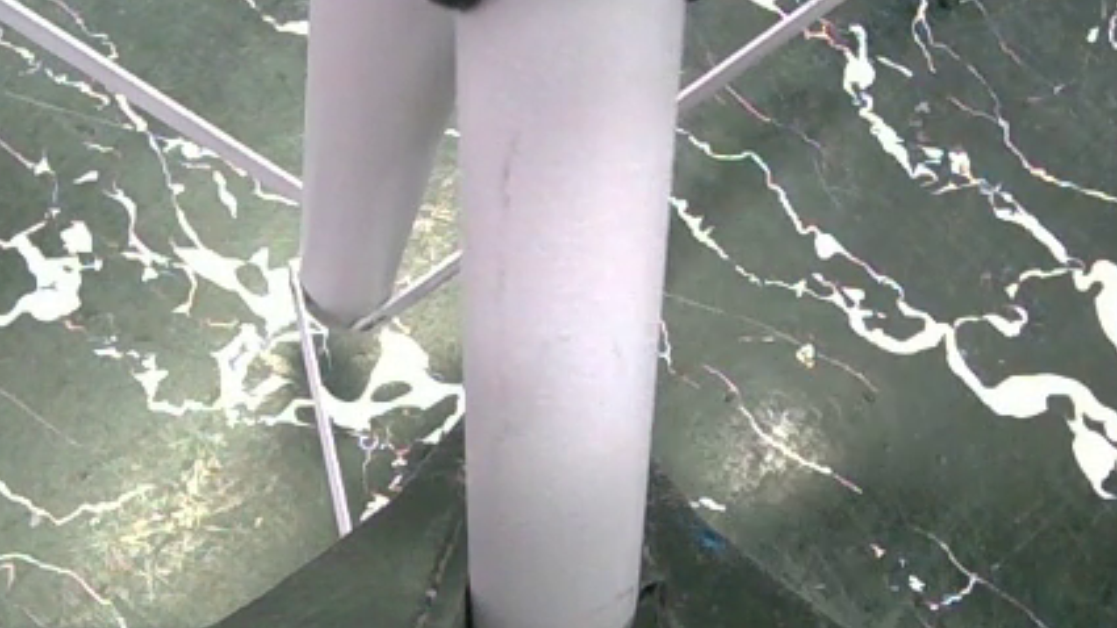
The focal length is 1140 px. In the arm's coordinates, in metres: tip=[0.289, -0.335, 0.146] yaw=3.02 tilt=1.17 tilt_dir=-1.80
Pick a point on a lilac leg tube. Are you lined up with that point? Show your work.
Lilac leg tube: at (569, 40)
Going straight down, the gripper lands at: (423, 528)
Error right in the picture ≈ -0.022 m, ignoring height (the point only appears right of the landing spot because of the viewpoint)
Error up in the picture ≈ 0.004 m
Picture right, in the arm's axes = (cos(yaw), sin(yaw)) = (cos(3.02), sin(3.02)) = (-0.993, 0.121)
Picture up, in the arm's axes = (-sin(yaw), cos(yaw)) = (-0.121, -0.993)
Move = error right × picture right + error up × picture up = -0.022 × (-0.993, 0.121) + 0.004 × (-0.121, -0.993) = (0.021, -0.007) m
New position = tip + move = (0.289, -0.335) + (0.021, -0.007) = (0.310, -0.342) m
Distance to move = √(0.021² + (-0.007)²) = 0.022 m
Lined up (within 0.02 m)? 0.022 ≥ 0.02, so no
